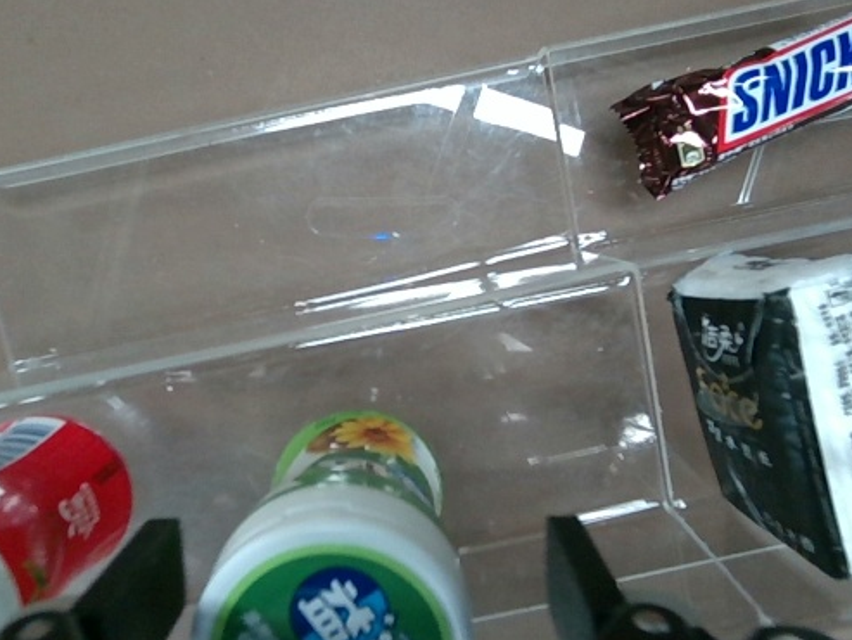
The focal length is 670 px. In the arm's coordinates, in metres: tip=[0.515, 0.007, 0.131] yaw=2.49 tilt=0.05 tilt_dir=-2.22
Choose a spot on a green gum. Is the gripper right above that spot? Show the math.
Green gum: pixel (334, 597)
Going straight down, the gripper lands at: (370, 527)
Error right in the picture ≈ -0.004 m
Error up in the picture ≈ 0.001 m
Picture right, in the arm's axes = (cos(yaw), sin(yaw)) = (cos(2.49), sin(2.49)) = (-0.795, 0.606)
Picture up, in the arm's axes = (-sin(yaw), cos(yaw)) = (-0.606, -0.795)
Move = error right × picture right + error up × picture up = -0.004 × (-0.795, 0.606) + 0.001 × (-0.606, -0.795) = (0.003, -0.003) m
Target = tip + move = (0.515, 0.007) + (0.003, -0.003) = (0.518, 0.004) m
Distance to move = √(0.003² + (-0.003)²) = 0.004 m
Lined up (within 0.02 m)? 0.004 < 0.02, so yes
